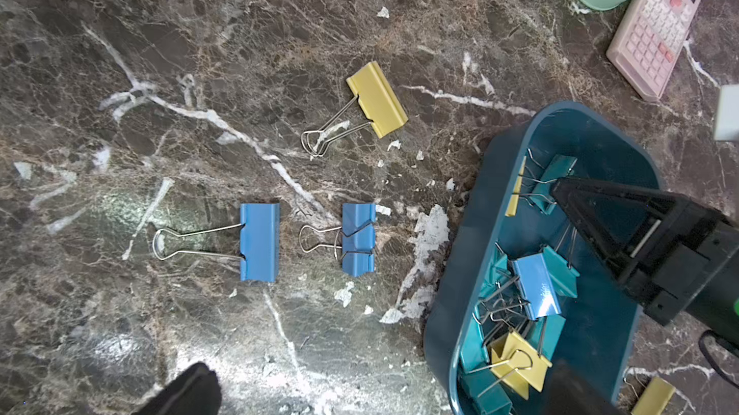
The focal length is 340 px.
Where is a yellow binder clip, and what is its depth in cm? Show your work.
Location: (368, 83)
Endpoints: (302, 142), (392, 90)
Size in pixels = sqrt((392 - 302)**2 + (142 - 90)**2) = 104 px
Actual size ~ 7.8 cm
Depth = focal length * actual size / size in pixels = 340 * 7.8 / 104 = 25.5 cm
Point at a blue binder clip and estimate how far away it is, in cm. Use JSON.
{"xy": [354, 241], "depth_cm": 25.1}
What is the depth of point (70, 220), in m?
0.212
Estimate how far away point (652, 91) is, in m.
0.370
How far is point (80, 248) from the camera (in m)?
0.214
